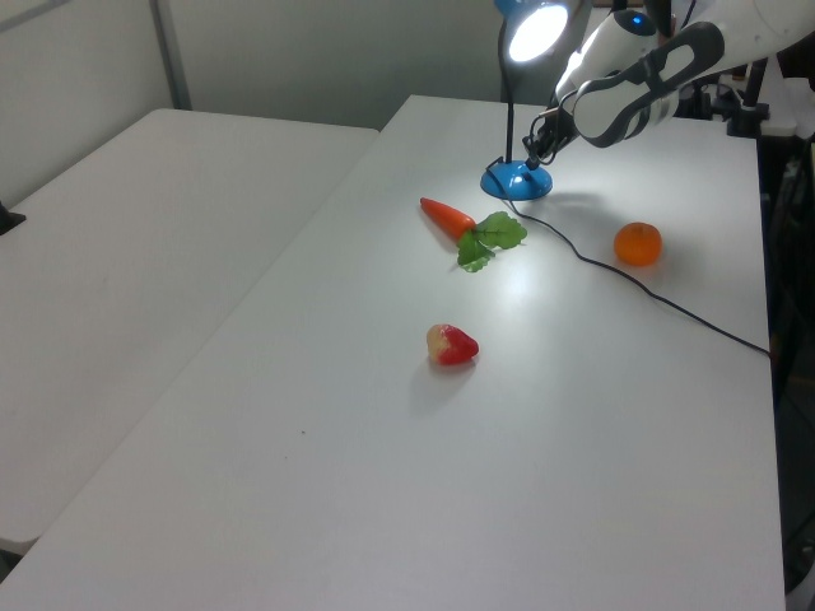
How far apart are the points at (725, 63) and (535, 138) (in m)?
0.401
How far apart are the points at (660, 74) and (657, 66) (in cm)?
1.1
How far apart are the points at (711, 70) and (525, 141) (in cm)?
39.5
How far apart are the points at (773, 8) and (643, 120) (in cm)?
24.3
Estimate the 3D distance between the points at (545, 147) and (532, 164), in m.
0.054
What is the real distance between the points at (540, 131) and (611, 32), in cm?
23.5
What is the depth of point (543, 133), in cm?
135.5
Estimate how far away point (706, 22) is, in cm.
99.5
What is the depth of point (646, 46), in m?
1.155
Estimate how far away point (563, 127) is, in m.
1.321
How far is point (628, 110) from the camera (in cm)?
110.0
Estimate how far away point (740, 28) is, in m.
0.977
